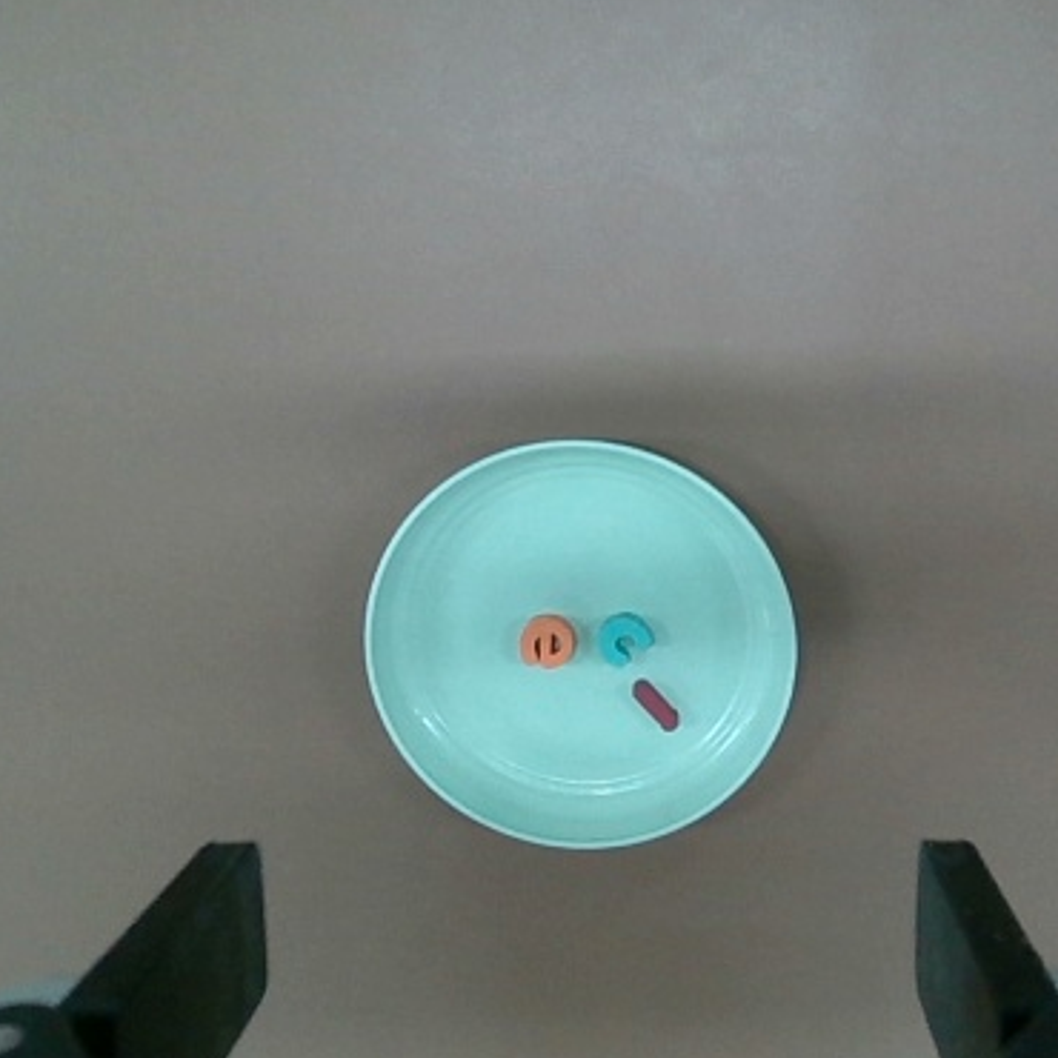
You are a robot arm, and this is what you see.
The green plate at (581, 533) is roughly 196 mm across.
